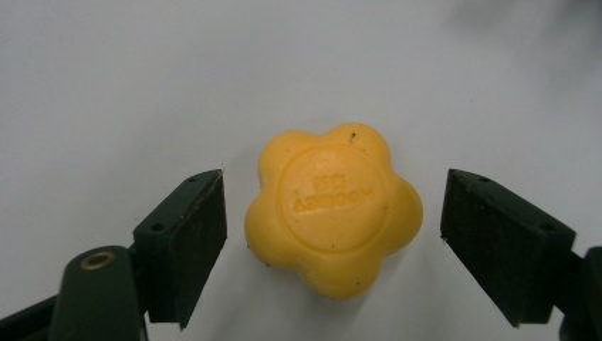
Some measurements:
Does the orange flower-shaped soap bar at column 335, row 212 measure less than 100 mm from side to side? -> Yes
